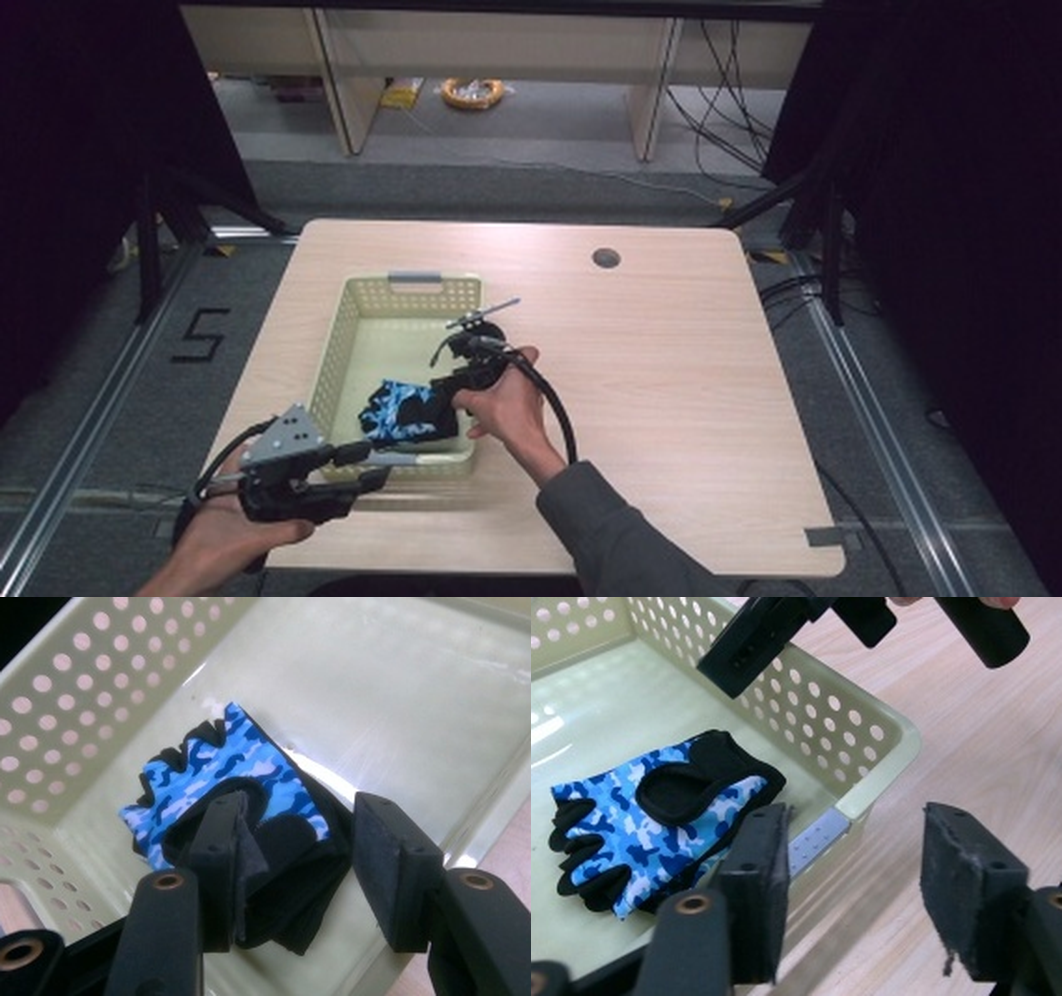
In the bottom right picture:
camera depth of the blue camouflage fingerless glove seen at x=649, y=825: 21.8 centimeters
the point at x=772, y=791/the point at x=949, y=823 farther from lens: the point at x=772, y=791
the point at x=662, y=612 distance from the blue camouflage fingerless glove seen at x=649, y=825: 17.3 centimeters
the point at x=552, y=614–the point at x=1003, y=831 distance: 35.6 centimeters
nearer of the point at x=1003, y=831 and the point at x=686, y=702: the point at x=1003, y=831
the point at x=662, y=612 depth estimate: 30.4 centimeters
